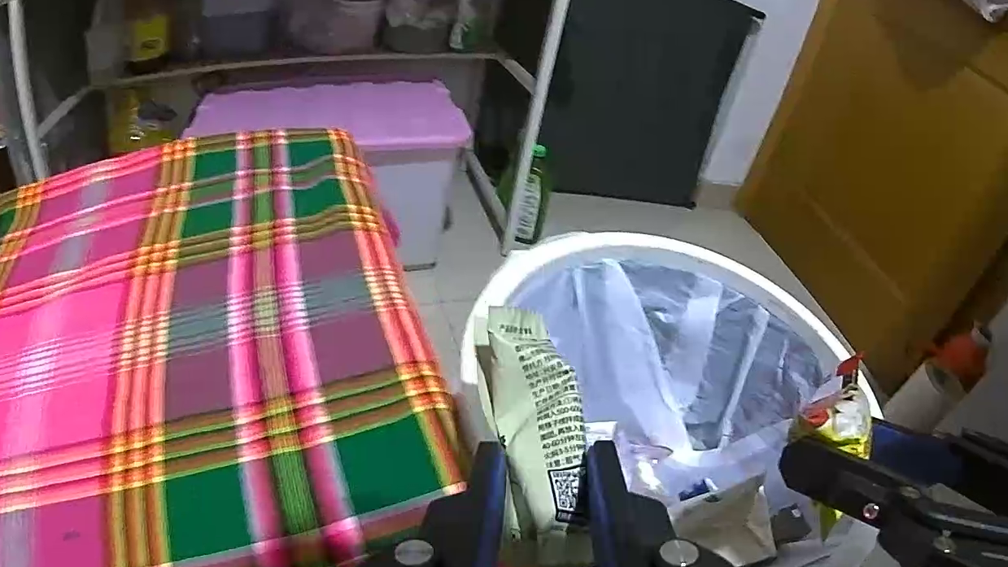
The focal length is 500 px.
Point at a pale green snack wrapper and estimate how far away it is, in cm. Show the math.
Pixel: (534, 393)
Opposite edges: (501, 441), (584, 432)
Apparent span = sqrt((584 - 501)**2 + (441 - 432)**2) = 83 px
Actual span ~ 2.1 cm
Depth = focal length * actual span / apparent span = 500 * 2.1 / 83 = 12.7 cm
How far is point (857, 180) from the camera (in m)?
1.110
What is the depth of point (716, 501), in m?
0.225
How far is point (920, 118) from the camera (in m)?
0.885
